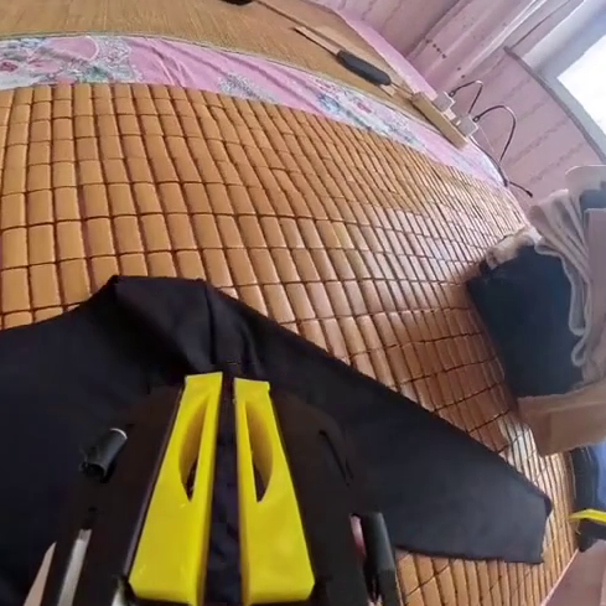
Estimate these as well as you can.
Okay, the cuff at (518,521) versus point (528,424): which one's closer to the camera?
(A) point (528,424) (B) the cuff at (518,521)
B
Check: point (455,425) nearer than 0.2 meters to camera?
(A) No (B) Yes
A
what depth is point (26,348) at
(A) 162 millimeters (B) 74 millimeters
A
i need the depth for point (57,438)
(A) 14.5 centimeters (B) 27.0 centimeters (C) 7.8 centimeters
A
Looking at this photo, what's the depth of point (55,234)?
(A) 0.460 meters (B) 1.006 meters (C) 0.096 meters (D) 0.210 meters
D
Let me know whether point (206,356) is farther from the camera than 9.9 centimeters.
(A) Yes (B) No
A
